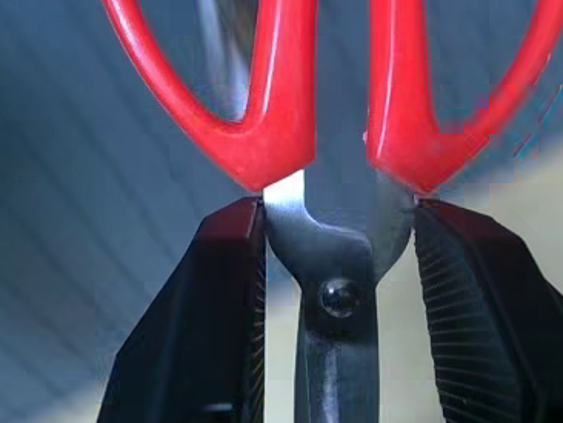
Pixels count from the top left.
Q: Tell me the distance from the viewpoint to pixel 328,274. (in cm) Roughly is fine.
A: 10 cm
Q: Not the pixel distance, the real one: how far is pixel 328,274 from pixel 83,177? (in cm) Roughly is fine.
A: 21 cm
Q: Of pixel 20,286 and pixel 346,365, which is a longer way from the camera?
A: pixel 20,286
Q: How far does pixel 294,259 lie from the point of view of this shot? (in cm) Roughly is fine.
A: 10 cm
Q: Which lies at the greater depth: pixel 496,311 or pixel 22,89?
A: pixel 22,89
